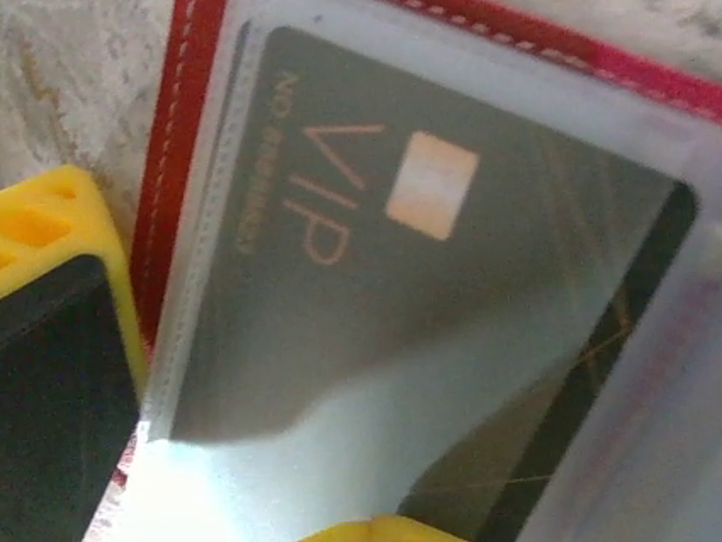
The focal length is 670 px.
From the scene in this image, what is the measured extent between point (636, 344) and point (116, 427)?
7.7cm

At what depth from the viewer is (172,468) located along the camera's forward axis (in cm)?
11.4

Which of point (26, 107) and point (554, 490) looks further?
point (26, 107)

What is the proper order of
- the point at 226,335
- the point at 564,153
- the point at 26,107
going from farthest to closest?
the point at 26,107
the point at 226,335
the point at 564,153

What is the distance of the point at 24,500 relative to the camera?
0.084m

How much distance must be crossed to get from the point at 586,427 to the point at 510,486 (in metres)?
0.014

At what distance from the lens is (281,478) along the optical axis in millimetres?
103

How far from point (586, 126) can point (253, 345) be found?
55 millimetres

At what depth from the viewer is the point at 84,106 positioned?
0.391ft

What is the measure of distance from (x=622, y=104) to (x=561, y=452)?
0.044 meters

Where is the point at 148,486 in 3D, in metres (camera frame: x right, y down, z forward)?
(-0.040, 0.040, 0.122)

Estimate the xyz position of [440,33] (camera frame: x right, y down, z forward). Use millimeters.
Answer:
(10, -29, 83)

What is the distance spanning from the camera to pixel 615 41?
0.078 m

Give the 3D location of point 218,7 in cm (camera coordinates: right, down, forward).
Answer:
(-2.1, -3.9, 10.0)

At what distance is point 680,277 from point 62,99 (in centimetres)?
10.7

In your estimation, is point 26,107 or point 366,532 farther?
point 26,107

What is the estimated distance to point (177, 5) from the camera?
104 mm

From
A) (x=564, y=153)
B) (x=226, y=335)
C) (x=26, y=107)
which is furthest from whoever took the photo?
(x=26, y=107)

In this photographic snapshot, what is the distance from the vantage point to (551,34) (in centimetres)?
8.0

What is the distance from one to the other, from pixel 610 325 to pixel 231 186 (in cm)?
5.3

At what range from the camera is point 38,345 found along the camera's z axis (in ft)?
0.256

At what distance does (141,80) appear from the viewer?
0.112 m

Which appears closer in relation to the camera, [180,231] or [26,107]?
[180,231]
